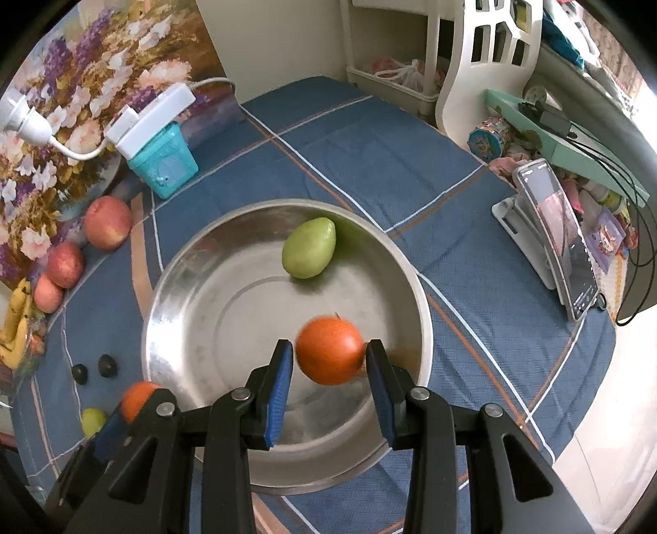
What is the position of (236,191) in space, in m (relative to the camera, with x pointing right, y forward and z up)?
(-0.104, 0.265, 0.105)

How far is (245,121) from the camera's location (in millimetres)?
335

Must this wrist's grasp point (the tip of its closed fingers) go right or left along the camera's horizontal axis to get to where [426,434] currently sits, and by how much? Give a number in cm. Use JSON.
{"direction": "right", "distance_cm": 2.6}

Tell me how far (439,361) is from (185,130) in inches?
17.20

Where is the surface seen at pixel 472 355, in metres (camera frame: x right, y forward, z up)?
(0.116, 0.173, -0.059)

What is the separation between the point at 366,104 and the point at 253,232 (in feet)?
0.923

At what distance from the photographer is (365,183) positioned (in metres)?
0.250

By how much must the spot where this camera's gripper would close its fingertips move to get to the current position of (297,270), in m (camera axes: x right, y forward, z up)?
(-0.024, 0.065, 0.045)

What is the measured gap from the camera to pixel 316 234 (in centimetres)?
19.1

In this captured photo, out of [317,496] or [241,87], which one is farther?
[241,87]

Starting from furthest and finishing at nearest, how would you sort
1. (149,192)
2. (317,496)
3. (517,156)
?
1. (149,192)
2. (517,156)
3. (317,496)

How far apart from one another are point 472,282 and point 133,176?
0.473m

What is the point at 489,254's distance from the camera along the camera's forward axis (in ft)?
0.670

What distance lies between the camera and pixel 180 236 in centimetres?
24.8

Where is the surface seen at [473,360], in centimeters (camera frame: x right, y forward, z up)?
(11.7, 17.1, -6.2)

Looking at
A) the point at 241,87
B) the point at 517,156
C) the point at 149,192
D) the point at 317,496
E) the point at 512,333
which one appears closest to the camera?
the point at 317,496

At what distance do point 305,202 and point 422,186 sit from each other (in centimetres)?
12.9

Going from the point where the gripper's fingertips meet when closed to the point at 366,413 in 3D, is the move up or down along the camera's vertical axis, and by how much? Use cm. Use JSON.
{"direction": "down", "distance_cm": 5.9}

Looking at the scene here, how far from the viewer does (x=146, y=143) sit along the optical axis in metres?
0.216

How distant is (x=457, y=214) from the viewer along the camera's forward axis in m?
0.225

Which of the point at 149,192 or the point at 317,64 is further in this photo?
the point at 317,64

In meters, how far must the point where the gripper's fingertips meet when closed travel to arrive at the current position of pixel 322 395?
0.067

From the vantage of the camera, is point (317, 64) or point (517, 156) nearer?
point (517, 156)

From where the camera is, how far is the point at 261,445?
0.207ft

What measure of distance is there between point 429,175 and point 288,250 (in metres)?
0.181

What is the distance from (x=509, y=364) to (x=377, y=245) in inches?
5.99

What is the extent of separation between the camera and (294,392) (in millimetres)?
179
